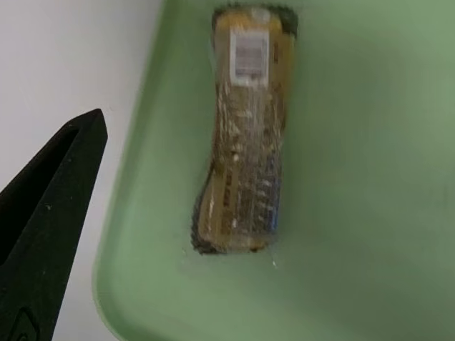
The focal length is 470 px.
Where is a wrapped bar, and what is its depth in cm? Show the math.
Pixel: (246, 131)
Edges: (232, 252), (256, 3)
Apparent size = √((256 - 232)² + (252 - 3)²) = 250 px
True size ≈ 11.5 cm
Distance from the camera = focal length · true size / apparent size = 470 · 11.5 / 250 = 21.6 cm
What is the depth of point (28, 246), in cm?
7.7
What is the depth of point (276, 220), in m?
0.214
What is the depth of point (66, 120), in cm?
27.4
